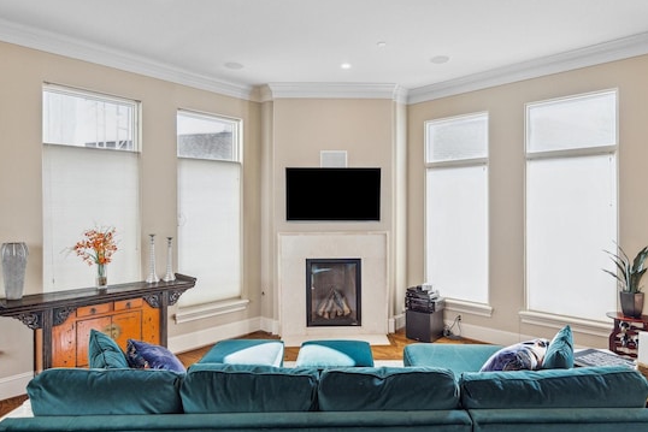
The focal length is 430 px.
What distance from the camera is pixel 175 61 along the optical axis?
4.36m

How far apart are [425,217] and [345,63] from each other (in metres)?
2.10

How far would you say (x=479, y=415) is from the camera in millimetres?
1622

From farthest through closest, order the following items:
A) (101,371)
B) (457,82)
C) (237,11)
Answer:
1. (457,82)
2. (237,11)
3. (101,371)

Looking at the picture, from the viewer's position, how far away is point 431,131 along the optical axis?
5.27 meters

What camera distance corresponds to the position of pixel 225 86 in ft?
16.3

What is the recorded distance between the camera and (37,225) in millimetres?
3641

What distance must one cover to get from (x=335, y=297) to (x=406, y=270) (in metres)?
1.02

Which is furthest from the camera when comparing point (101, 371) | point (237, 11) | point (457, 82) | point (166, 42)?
point (457, 82)

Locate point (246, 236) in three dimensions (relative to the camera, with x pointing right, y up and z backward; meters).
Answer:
(-0.93, -0.25, -5.20)

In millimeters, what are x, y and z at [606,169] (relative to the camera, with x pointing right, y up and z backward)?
(2647, 439, -3934)

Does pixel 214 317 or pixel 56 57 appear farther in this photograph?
pixel 214 317

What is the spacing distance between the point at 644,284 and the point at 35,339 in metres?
4.98

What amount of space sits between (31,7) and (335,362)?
11.0ft

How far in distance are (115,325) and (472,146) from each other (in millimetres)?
4084

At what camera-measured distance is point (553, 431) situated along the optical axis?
1.59 m

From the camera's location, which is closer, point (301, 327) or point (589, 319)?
point (589, 319)

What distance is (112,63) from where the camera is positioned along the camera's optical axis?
411 centimetres

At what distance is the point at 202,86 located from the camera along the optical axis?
481cm

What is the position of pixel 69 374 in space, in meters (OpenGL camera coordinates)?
(-1.02, -0.64, -1.74)

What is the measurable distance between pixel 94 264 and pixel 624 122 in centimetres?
496

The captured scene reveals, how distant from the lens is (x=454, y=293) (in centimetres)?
505

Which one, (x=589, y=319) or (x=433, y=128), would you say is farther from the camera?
(x=433, y=128)
